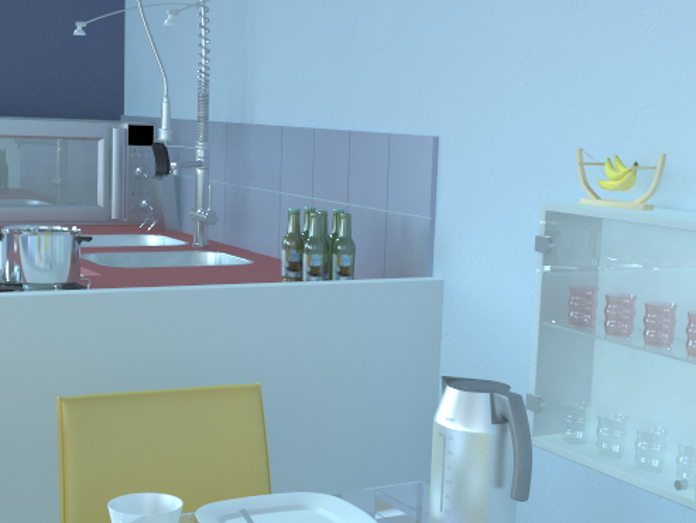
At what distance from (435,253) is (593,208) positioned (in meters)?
0.77

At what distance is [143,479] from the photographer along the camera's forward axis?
2041 mm

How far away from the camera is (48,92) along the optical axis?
15.0ft

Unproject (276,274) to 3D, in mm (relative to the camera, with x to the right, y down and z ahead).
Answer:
(-182, 35, 3200)

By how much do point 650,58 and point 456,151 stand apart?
64 cm

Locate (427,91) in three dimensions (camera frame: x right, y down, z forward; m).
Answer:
(0.18, -0.39, 2.88)

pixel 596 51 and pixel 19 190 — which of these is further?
pixel 19 190

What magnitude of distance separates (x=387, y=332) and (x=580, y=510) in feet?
2.00

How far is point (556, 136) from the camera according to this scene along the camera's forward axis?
2.47 metres

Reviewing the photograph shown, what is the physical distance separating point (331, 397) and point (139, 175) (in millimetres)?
1852

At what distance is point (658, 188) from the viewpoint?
2213 millimetres

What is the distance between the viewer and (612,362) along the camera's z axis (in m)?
2.09

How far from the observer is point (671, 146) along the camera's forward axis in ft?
7.16

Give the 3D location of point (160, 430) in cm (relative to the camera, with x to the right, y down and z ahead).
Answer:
(-31, 28, 207)

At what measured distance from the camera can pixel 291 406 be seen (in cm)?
268

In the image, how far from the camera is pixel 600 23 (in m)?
2.34

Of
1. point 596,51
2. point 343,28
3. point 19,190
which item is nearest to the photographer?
point 596,51

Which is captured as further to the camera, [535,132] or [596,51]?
[535,132]

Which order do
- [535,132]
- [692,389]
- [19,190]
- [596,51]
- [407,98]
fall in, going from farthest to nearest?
[19,190]
[407,98]
[535,132]
[596,51]
[692,389]

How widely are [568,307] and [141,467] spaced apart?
2.56 feet

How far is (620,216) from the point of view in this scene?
2.07 m

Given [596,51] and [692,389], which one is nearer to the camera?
[692,389]

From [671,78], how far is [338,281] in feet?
2.91
